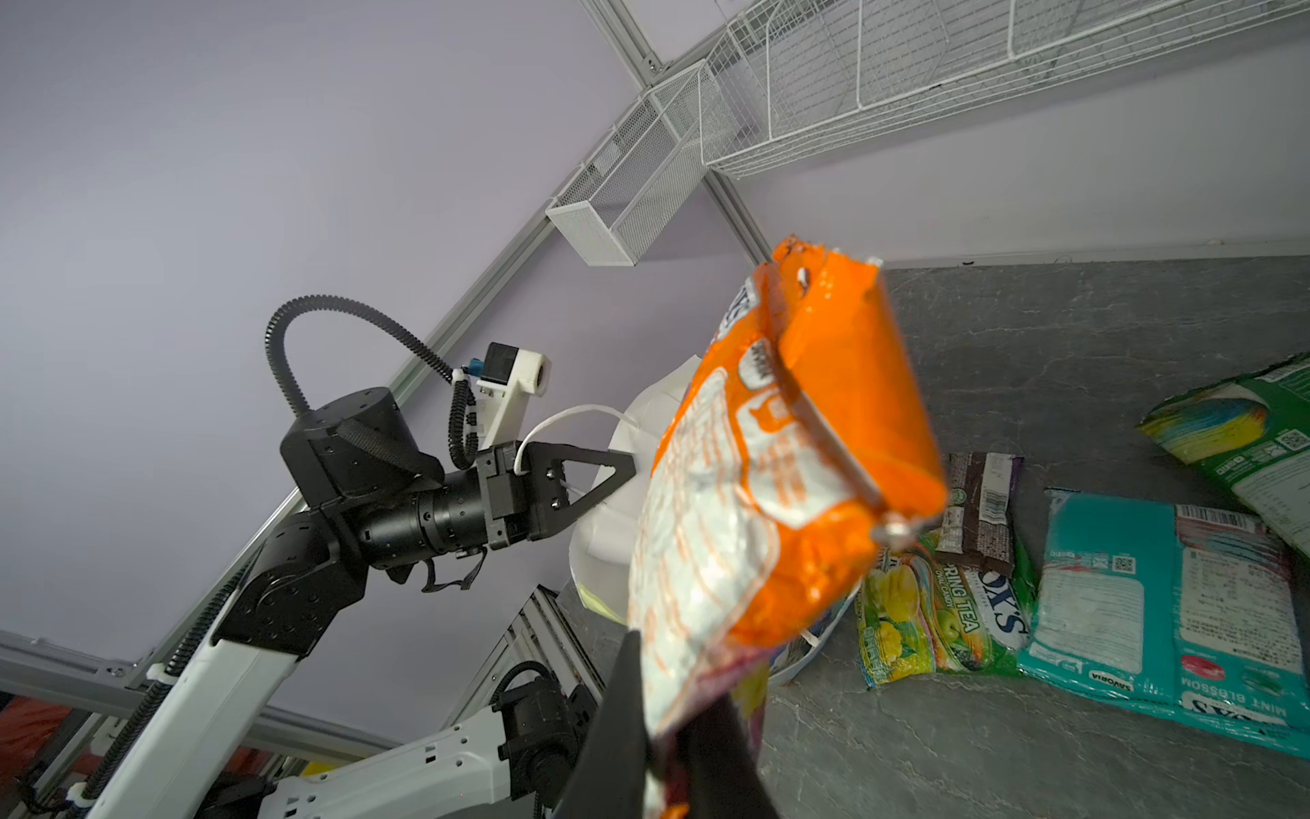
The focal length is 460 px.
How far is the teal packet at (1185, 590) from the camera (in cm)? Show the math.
True span ≈ 14.3 cm
Opposite edges: (1161, 718), (1201, 506)
Span in pixels = √((1201 - 1161)² + (718 - 506)²) = 216 px
Distance = focal length × true span / span in pixels = 460 × 14.3 / 216 = 30.5 cm
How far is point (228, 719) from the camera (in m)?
0.310
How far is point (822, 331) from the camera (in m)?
0.068
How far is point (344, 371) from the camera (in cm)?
60.3
